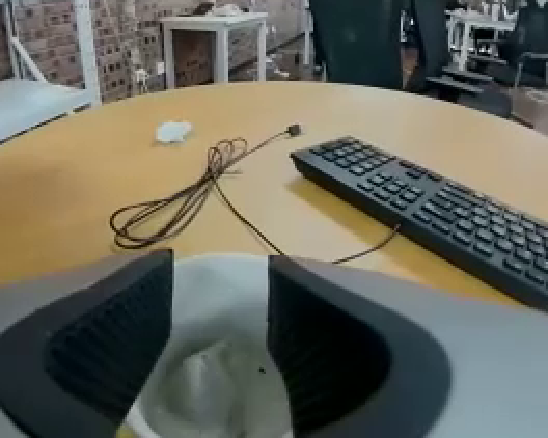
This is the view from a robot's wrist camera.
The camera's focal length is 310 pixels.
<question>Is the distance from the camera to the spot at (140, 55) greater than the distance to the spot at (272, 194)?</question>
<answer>yep</answer>
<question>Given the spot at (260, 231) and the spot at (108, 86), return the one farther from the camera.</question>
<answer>the spot at (108, 86)</answer>
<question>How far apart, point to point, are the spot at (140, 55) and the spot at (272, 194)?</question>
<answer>approx. 6.9 ft</answer>
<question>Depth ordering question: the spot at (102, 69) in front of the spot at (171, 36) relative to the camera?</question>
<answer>yep</answer>
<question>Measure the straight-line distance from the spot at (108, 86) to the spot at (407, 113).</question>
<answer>approx. 6.2 ft</answer>
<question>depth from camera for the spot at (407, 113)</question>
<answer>approx. 1.8 ft</answer>
